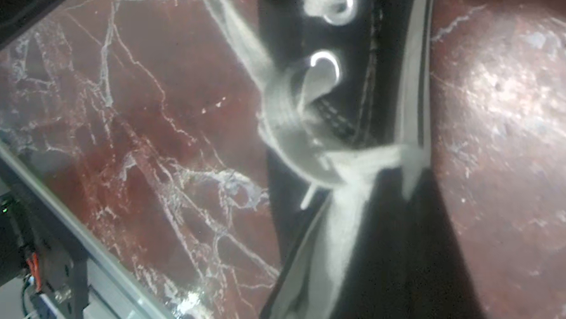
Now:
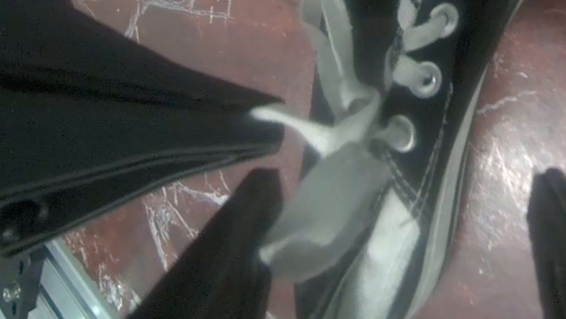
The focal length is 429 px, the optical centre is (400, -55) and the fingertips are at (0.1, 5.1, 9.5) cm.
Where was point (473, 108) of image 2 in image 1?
[421, 33]
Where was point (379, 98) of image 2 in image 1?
[299, 38]
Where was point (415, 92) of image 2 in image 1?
[331, 20]
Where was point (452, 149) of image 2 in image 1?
[401, 79]
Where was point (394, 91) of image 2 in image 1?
[309, 25]
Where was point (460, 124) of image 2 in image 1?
[403, 50]
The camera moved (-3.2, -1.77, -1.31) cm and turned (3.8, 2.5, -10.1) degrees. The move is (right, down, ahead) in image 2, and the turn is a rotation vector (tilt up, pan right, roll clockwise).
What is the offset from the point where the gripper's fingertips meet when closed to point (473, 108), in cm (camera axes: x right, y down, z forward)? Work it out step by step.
Same point in image 1: (421, 33)
Lens distortion: small
With the camera's turn undone = (421, 33) rotated by (-3.8, -2.5, 10.1) degrees = (384, 64)
Parallax in x = 384 - 473 = -89 px
Pixels from centre = 384 - 400 = -16 px
Depth = (focal length * move right - pixels from centre * move ahead) / parallax = (429 * (-3.2) - (-16) * (-1.31)) / (-89) = (-1372.8 - 20.96) / (-89) = -1393.76 / (-89) = 15.7 cm
Right of the camera ~ 2.6 cm
Down from the camera ~ 5.5 cm
Offset = (right, down, depth) - fingertips = (2.6, 5.5, 15.7) - (0.1, 5.1, 9.5) = (2.5, 0.4, 6.2) cm
Between the fingers? no
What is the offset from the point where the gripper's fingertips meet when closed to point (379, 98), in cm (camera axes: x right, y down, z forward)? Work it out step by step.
Same point in image 1: (299, 38)
Lens distortion: small
With the camera's turn undone = (299, 38) rotated by (-3.8, -2.5, 10.1) degrees = (260, 48)
Parallax in x = 260 - 379 = -119 px
Pixels from centre = 260 - 400 = -140 px
Depth = (focal length * move right - pixels from centre * move ahead) / parallax = (429 * (-3.2) - (-140) * (-1.31)) / (-119) = (-1372.8 - 183.4) / (-119) = -1556.2 / (-119) = 13.1 cm
Right of the camera ~ -0.6 cm
Down from the camera ~ 4.3 cm
Offset = (right, down, depth) - fingertips = (-0.6, 4.3, 13.1) - (0.1, 5.1, 9.5) = (-0.7, -0.8, 3.6) cm
Between the fingers? no
